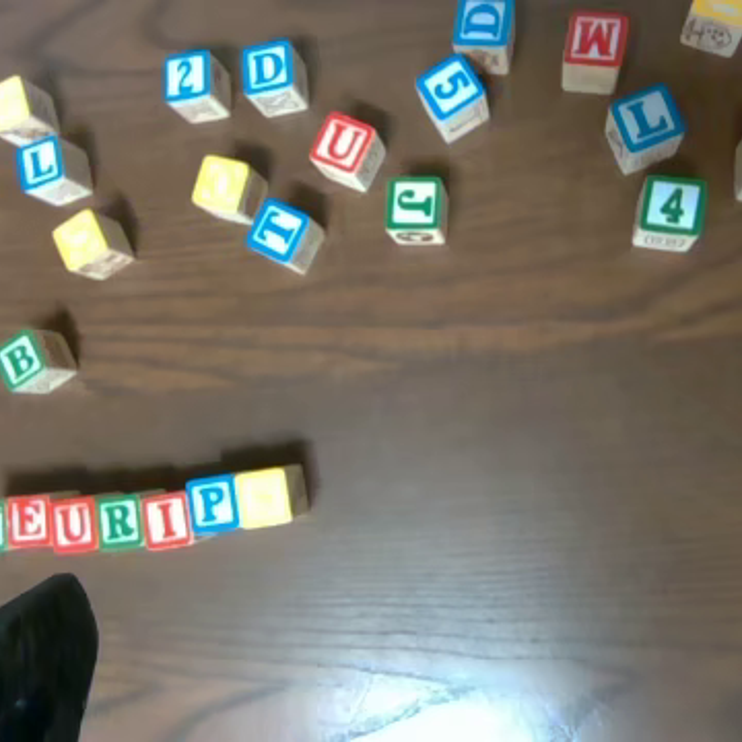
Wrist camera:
What is the projected distance from the fingertips to the yellow-faced cube at <93, 246> along the approach direction? A rough figure will do. Looks like 33 cm.
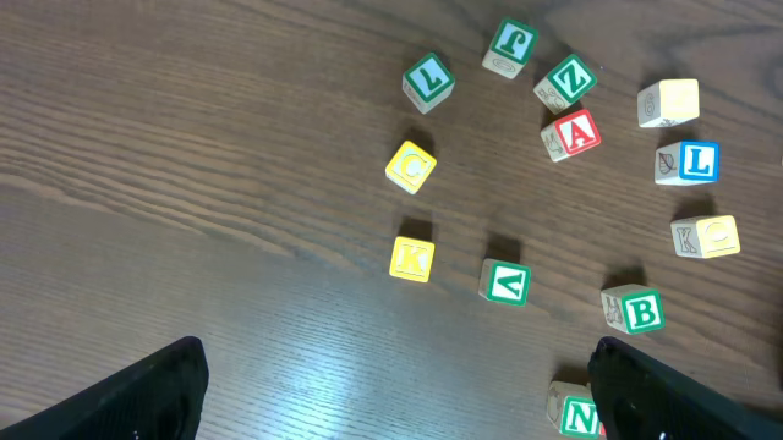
What is the projected distance from the fingertips to the yellow-faced cube at <411, 165> along the approach direction? A rough figure will do. Looks like 22 cm.
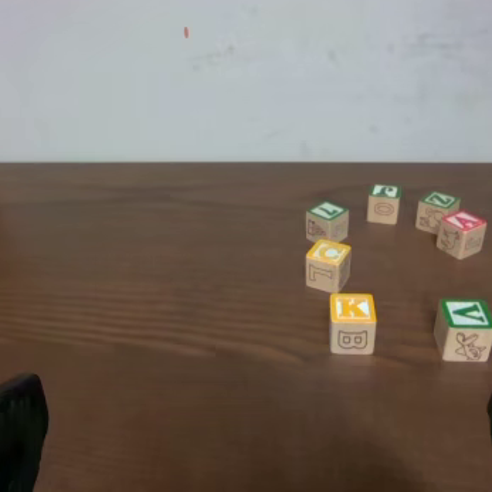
What is the projected distance from the fingertips to the yellow-faced cube at <353, 316> along the approach direction? A rough figure will do. Looks like 19 cm.
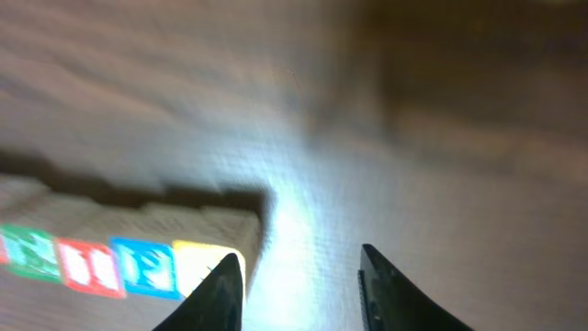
What is the projected distance from the fingertips to the red-framed cube at <88, 263> along the approach direction? A rough figure will do. Looks like 3 cm.
